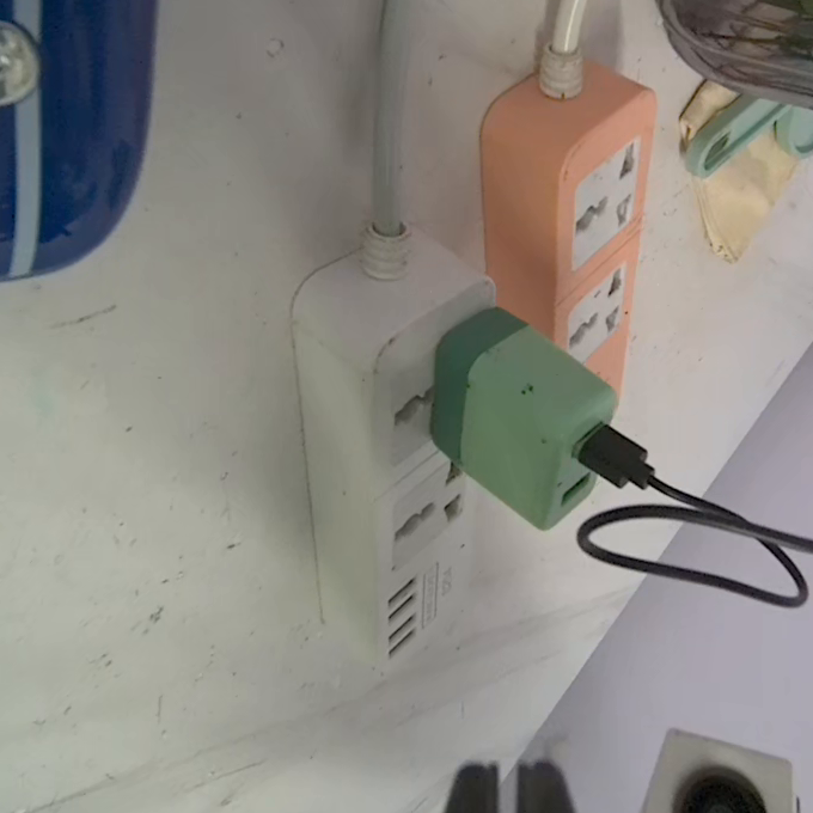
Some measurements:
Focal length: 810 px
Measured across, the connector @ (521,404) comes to 51 mm.
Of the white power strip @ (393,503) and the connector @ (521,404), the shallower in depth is the connector.
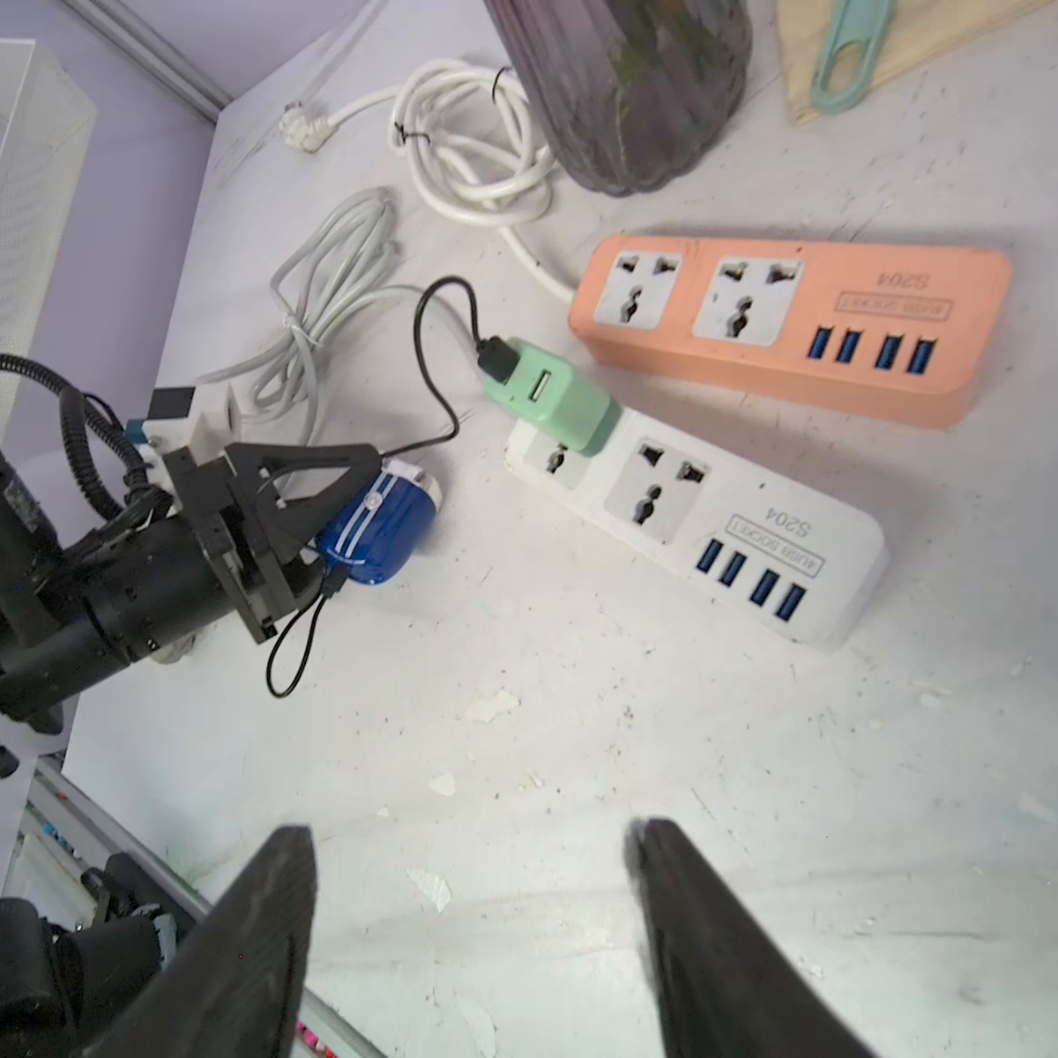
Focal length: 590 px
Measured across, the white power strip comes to 49 mm.
